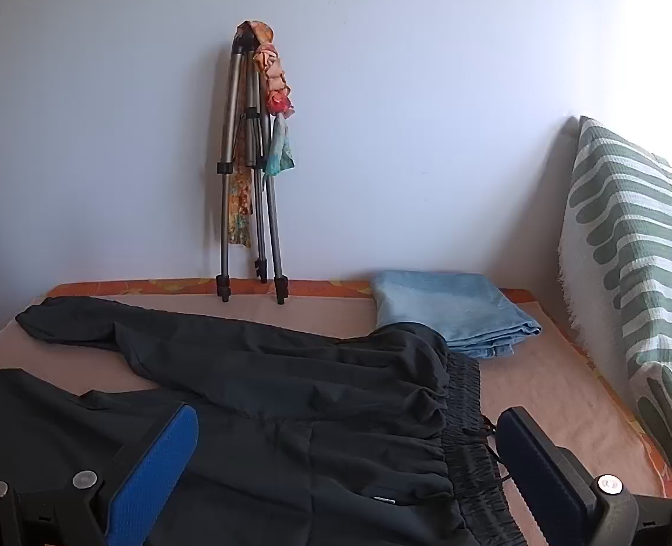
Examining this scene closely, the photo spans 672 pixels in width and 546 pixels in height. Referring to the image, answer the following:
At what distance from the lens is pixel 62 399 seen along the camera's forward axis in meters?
0.35

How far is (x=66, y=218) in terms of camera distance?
0.62m

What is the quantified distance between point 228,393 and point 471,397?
297mm

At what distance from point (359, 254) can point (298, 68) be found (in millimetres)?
393

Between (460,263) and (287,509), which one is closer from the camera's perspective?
(287,509)

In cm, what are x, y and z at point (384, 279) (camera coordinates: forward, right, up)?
(72.0, 9.7, -1.2)

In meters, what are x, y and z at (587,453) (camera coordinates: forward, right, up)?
(0.308, 0.300, -0.209)

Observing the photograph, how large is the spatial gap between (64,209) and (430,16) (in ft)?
2.72

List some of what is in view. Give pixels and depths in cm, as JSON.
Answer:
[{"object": "folded light-blue cloth", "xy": [446, 312], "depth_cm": 56.5}, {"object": "pink sheet", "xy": [563, 396], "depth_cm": 40.9}, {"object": "tripod", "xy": [256, 167], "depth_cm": 61.3}]

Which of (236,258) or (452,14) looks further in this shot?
(236,258)

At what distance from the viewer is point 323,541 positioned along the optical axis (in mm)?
243

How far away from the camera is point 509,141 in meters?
0.63

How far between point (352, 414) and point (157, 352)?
0.29 meters

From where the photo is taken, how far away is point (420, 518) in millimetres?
262

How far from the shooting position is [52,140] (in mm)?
515

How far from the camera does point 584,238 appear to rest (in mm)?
575

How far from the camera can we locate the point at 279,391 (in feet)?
1.33
